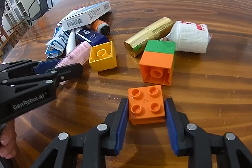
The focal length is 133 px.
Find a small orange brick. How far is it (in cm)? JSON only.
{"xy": [145, 106], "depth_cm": 11.2}
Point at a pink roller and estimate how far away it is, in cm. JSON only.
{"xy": [77, 54], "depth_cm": 16.9}
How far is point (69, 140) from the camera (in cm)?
6.2
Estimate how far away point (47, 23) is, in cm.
35.2
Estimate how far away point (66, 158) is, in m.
0.05
